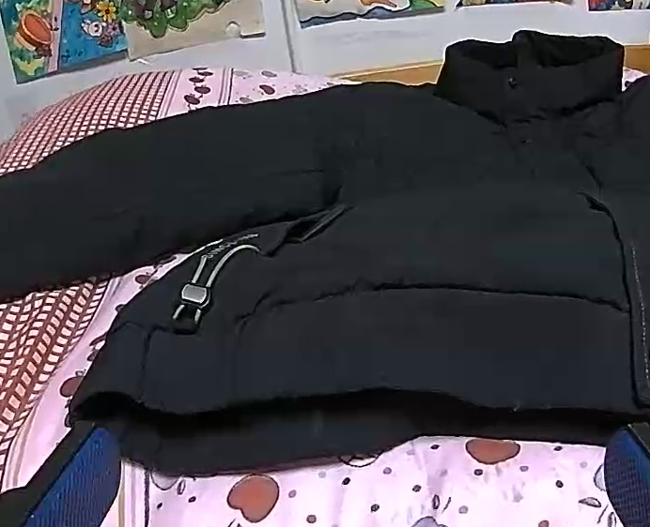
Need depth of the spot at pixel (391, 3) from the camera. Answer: ~93.5 cm
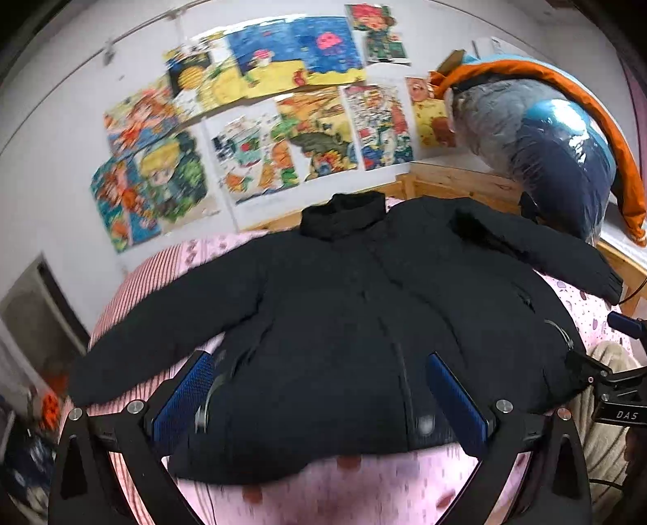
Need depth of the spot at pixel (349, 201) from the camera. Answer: ~68.3 cm
